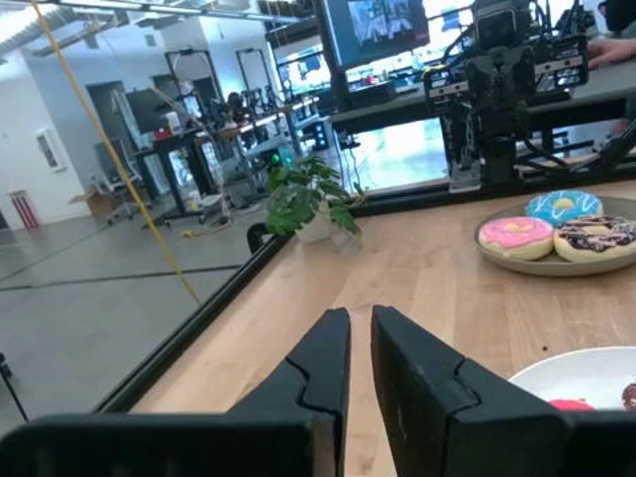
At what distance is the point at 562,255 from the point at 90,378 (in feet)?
7.397

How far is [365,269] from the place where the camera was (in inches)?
22.49

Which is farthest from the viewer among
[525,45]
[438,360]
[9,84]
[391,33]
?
[9,84]

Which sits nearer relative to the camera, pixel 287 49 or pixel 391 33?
pixel 391 33

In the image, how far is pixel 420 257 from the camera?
0.563 meters

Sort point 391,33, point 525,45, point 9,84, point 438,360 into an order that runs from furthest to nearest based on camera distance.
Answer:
1. point 9,84
2. point 391,33
3. point 525,45
4. point 438,360

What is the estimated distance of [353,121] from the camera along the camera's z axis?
48.41 inches

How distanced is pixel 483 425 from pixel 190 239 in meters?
4.061

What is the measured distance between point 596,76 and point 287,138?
377.9 cm

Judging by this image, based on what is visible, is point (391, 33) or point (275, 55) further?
point (275, 55)

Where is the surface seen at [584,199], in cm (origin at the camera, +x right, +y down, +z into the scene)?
(31.5, -4.5, 50.5)

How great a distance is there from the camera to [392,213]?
0.752m

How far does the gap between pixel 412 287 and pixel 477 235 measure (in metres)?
0.115

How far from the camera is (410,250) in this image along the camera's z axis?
58.8 centimetres

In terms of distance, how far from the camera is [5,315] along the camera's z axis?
3.276 m

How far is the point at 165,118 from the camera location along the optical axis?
4.603m

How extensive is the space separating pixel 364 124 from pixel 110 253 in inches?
135.53

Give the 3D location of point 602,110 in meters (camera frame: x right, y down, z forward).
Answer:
(0.669, -0.300, 1.008)

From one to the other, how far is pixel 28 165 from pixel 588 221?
573.7 cm

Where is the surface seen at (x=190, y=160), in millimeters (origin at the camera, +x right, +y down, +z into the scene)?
(-1325, -814, 4465)

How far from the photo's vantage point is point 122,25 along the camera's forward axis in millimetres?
4770

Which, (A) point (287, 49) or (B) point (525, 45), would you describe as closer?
(B) point (525, 45)

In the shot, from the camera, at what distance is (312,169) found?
0.738 metres
